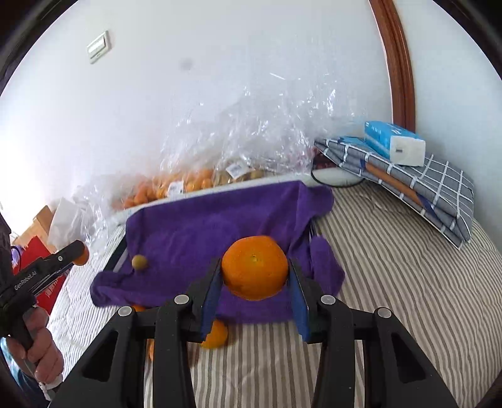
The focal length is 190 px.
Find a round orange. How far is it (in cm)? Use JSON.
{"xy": [255, 267], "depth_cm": 10.1}
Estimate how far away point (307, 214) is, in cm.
24.1
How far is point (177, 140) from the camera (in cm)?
43.3
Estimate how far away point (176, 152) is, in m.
0.442
